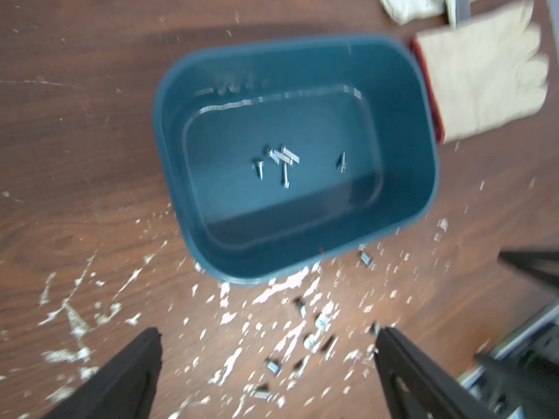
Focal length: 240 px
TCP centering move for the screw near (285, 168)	right 2.1 cm; up 1.0 cm
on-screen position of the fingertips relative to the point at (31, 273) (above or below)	below
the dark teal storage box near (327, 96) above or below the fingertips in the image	above
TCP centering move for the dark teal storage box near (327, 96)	right 6.9 cm; up 7.2 cm
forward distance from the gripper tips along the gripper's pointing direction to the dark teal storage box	22.6 cm
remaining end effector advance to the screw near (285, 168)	17.7 cm
